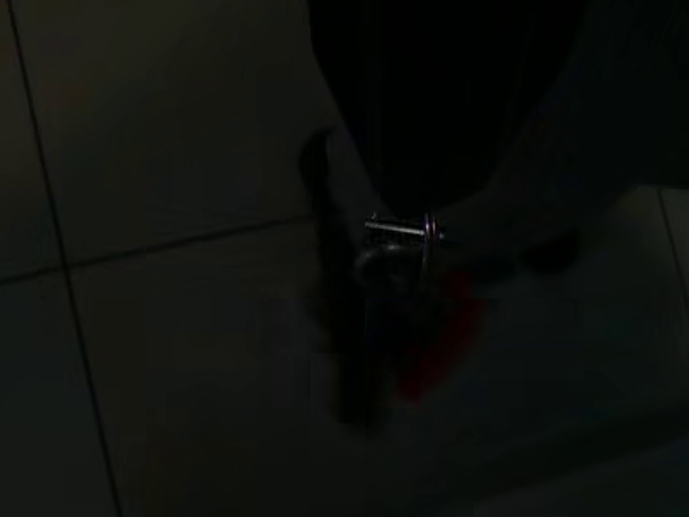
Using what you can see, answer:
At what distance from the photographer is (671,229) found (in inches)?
27.86

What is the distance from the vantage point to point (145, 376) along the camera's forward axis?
57.7cm

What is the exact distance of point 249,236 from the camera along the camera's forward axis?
0.596 m

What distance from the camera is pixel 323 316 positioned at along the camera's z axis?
596 millimetres

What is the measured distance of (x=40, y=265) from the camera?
1.897 feet

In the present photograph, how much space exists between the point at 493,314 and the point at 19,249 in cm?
42.8

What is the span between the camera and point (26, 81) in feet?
1.957

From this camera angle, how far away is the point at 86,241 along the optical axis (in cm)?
58.4

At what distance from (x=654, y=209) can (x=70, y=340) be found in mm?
582

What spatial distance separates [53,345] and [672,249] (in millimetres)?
612

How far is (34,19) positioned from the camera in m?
0.603

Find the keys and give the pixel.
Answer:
[393,323]

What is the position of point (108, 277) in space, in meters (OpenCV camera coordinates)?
(-0.201, 0.016, 0.583)

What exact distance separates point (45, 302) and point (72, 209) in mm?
82

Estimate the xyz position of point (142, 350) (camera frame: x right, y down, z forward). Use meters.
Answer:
(-0.171, 0.079, 0.579)
